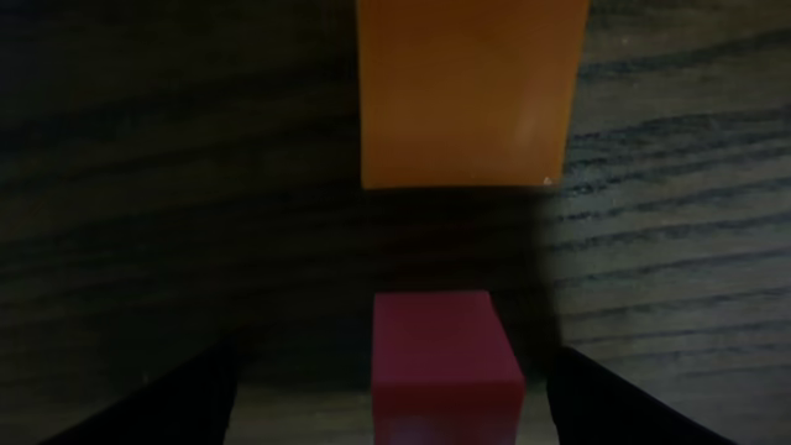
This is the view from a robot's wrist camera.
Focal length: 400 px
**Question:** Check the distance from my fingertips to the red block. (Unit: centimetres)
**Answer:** Roughly 3.5 cm

